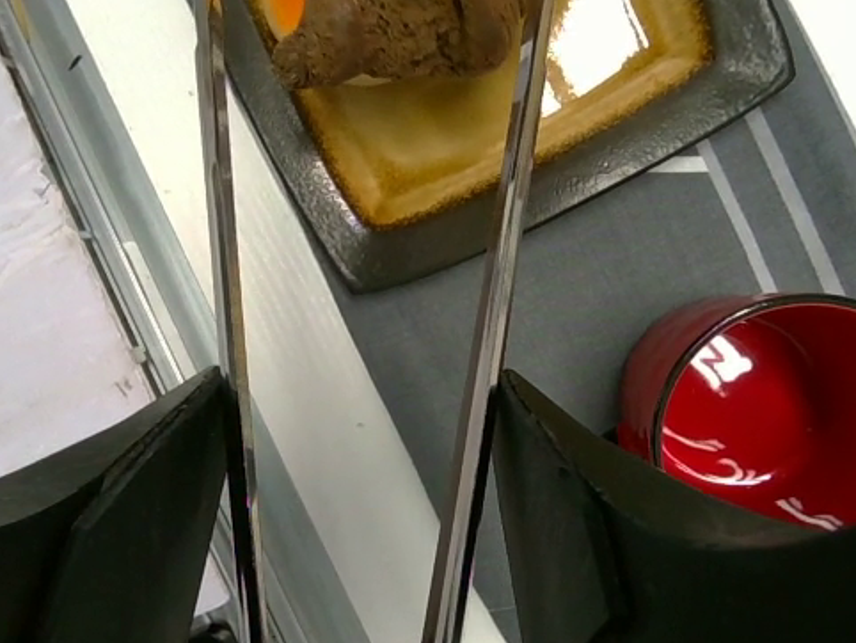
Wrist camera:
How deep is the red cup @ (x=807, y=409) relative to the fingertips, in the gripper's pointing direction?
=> The approach depth from the fingertips to the red cup @ (x=807, y=409) is about 6.1 centimeters.
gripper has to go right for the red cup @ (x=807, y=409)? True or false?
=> true
